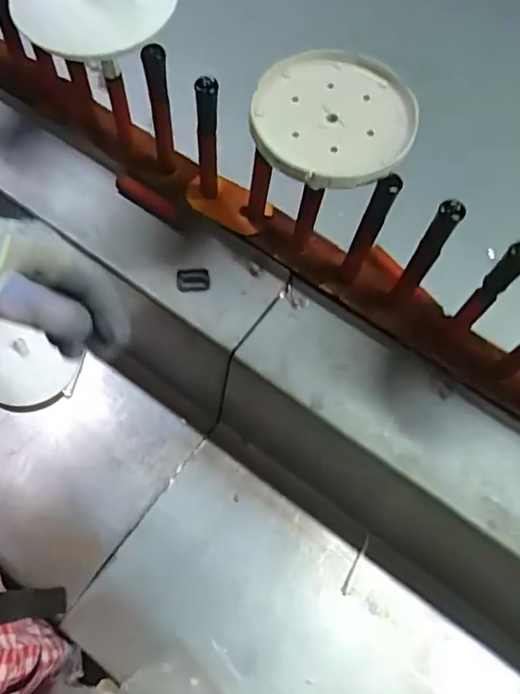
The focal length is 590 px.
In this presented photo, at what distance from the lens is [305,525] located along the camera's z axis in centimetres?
64.8

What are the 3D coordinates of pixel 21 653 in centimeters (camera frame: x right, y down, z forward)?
(-19.8, 25.2, 47.7)

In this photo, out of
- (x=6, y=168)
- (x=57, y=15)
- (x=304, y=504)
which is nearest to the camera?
(x=57, y=15)

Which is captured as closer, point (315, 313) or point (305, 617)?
point (315, 313)

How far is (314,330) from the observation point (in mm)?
542

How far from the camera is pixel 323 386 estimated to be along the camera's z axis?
1.704ft

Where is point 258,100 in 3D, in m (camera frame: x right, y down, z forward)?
(-0.002, -0.172, 0.409)

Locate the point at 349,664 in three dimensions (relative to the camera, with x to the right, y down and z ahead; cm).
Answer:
(8.7, 31.4, 60.2)

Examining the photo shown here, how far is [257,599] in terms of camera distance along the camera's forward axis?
24.06 inches

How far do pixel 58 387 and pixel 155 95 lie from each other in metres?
0.349

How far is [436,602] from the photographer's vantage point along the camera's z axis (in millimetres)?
633

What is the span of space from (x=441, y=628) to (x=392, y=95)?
0.514 metres

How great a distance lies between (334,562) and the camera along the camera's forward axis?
24.96 inches

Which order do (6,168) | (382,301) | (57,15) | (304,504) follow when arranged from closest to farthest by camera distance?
(57,15)
(382,301)
(6,168)
(304,504)

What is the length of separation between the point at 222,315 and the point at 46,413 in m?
0.266

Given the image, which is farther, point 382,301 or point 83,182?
point 83,182

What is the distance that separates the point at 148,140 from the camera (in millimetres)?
587

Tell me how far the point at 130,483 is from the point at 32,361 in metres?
0.183

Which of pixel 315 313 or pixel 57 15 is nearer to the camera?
pixel 57 15

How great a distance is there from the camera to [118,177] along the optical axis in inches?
23.14

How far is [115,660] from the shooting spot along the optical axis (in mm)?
574

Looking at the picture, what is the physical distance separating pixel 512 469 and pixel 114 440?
407mm

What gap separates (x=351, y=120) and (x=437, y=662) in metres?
0.524
